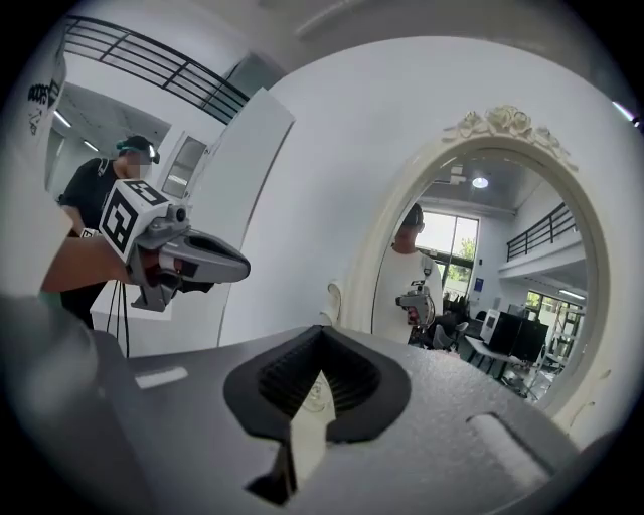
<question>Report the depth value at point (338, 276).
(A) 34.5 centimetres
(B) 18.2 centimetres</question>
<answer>(A)</answer>
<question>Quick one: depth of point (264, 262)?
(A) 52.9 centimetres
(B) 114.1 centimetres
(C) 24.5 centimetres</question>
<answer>(A)</answer>
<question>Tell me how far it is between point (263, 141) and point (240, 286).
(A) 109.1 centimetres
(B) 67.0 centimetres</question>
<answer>(B)</answer>
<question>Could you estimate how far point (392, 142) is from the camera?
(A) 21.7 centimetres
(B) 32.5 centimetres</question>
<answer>(B)</answer>
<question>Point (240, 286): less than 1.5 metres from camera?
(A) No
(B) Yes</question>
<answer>(B)</answer>
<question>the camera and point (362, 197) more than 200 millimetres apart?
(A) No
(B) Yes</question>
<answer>(B)</answer>
